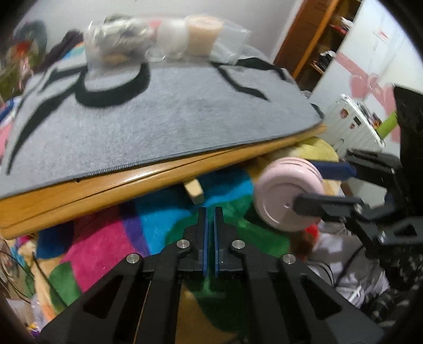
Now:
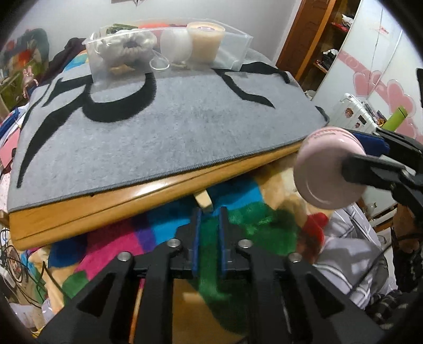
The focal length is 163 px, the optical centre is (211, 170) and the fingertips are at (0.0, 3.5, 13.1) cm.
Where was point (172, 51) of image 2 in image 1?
[168, 42]
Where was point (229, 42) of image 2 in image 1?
[226, 36]
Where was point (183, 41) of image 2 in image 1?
[180, 33]
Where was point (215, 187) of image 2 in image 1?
[206, 177]
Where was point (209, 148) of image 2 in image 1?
[201, 136]
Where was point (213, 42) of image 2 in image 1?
[210, 35]
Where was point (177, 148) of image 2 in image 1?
[168, 135]
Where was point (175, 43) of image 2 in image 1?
[172, 34]
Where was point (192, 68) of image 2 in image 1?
[187, 60]
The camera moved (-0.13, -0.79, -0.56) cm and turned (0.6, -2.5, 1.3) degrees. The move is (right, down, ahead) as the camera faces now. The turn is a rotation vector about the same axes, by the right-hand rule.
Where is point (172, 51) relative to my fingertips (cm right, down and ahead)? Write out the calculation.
In image 1: (168, 42)
Lens distortion: too large to triangulate
Depth by eye: about 18.2 cm
Right of the camera: about -5.7 cm
Down from the camera: about -17.2 cm
Offset = (right, down, depth) - fingertips = (-5.7, -17.2, 18.2) - (0.0, 3.5, 13.1) = (-5.7, -20.7, 5.1) cm
Would closing now pinch that exact spot? no
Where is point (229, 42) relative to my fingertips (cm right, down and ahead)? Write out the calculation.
In image 1: (226, 36)
Lens distortion: too large to triangulate
Depth by eye: about 19.7 cm
Right of the camera: about 2.7 cm
Down from the camera: about -20.3 cm
Offset = (right, down, depth) - fingertips = (2.7, -20.3, 19.7) - (0.0, 3.5, 13.1) = (2.7, -23.8, 6.6) cm
Would closing now pinch that exact spot? no
